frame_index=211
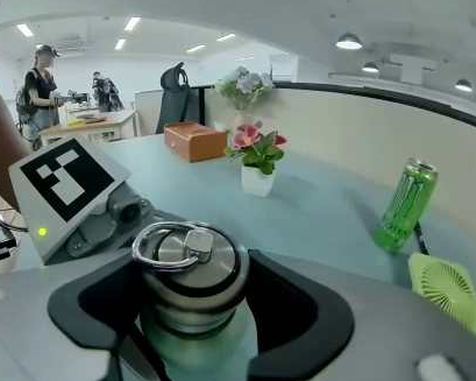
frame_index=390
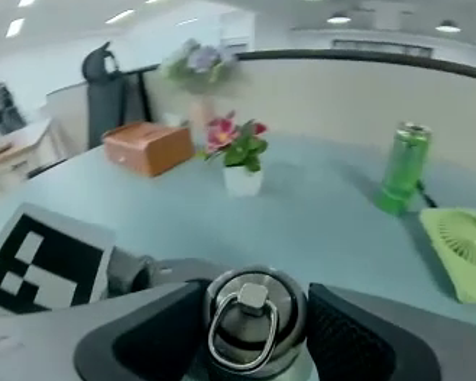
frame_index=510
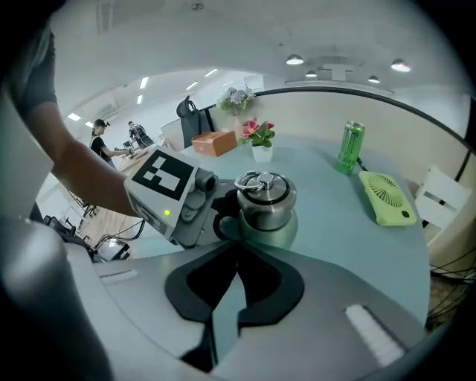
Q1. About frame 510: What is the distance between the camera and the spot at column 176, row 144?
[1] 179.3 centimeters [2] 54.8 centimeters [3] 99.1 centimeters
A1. 1

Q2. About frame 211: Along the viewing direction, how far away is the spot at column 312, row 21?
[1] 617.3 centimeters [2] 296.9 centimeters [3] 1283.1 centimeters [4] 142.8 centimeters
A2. 2

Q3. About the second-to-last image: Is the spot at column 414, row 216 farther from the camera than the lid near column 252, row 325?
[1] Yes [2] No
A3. 1

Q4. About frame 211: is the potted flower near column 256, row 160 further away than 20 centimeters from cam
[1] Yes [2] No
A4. 1

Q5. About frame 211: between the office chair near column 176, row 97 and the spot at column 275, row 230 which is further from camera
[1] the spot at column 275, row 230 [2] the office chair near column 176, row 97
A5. 2

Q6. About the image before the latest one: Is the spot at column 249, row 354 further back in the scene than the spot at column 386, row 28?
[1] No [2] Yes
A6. 1

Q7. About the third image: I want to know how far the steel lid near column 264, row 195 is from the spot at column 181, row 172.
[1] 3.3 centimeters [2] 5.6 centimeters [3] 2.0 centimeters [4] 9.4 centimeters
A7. 4

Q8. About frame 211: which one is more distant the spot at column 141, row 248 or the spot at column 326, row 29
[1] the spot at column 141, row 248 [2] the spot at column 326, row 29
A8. 2

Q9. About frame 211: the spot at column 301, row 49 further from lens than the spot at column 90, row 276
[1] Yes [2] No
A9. 1

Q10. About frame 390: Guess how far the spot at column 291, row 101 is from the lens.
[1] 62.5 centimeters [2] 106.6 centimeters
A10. 1

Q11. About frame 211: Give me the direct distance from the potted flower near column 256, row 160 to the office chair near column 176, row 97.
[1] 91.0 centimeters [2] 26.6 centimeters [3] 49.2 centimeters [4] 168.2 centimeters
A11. 1

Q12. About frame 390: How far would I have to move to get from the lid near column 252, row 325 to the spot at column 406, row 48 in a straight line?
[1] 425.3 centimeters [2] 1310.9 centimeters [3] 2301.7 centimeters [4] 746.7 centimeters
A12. 4

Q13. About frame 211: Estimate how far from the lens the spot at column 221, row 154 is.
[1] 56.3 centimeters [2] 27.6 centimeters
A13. 1

